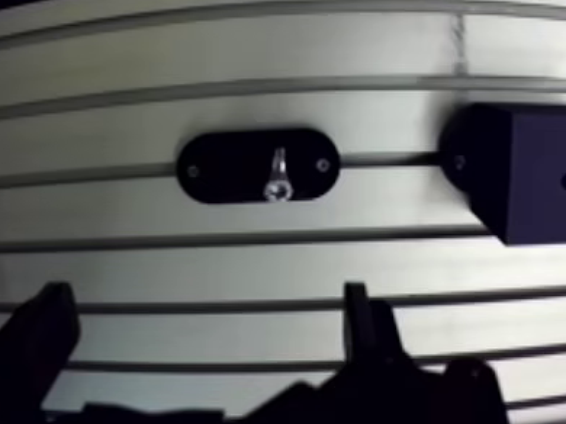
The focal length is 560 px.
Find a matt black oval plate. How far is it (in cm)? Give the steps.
Location: (225, 157)
Edge pixels: (177, 168), (338, 163)
Apparent size = √((338 - 177)² + (168 - 163)²) = 161 px
True size ≈ 10.2 cm
Distance from the camera = focal length · true size / apparent size = 560 · 10.2 / 161 = 35.5 cm
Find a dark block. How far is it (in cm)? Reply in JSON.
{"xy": [530, 156], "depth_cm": 28.3}
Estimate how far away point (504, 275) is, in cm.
37.9
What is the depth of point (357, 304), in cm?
15.1
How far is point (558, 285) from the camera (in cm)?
38.7
